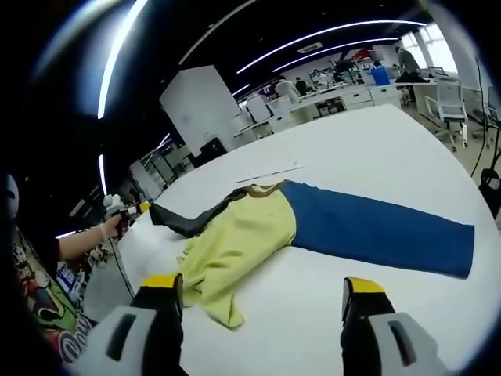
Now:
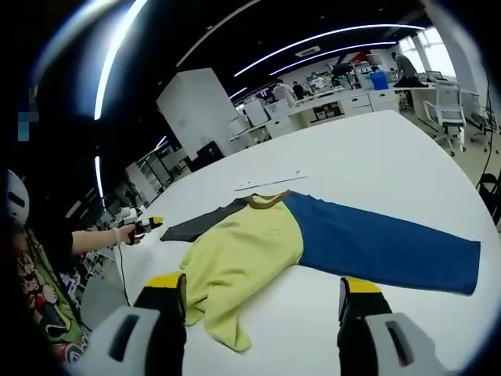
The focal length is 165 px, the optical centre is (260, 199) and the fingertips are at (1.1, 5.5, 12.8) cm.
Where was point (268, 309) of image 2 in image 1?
[261, 287]
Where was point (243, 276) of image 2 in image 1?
[239, 258]
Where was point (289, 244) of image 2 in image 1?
[282, 226]
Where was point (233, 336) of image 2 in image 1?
[227, 313]
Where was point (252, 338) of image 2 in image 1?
[245, 315]
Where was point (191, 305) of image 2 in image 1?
[190, 288]
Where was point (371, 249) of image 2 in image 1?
[362, 231]
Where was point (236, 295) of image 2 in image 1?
[231, 275]
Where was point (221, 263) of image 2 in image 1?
[220, 247]
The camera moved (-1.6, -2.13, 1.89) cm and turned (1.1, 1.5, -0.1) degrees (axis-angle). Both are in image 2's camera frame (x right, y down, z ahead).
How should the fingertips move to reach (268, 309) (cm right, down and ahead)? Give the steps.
Match in image 1: (261, 287)
Lens distortion: too large to triangulate
Estimated depth ≈ 20.0 cm
Right of the camera ≈ 1.1 cm
Down from the camera ≈ 15.9 cm
Offset = (right, down, depth) - fingertips = (1.1, 15.9, 20.0) - (1.1, 5.5, 12.8) = (0.0, 10.4, 7.2) cm
If I closed now, would that point be between the fingertips? no
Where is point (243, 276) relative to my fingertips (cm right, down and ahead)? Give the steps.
Match in image 1: (239, 258)
Lens distortion: too large to triangulate
Estimated depth ≈ 26.5 cm
Right of the camera ≈ -2.9 cm
Down from the camera ≈ 13.5 cm
Offset = (right, down, depth) - fingertips = (-2.9, 13.5, 26.5) - (1.1, 5.5, 12.8) = (-4.0, 8.0, 13.7) cm
If I closed now, would that point be between the fingertips? no
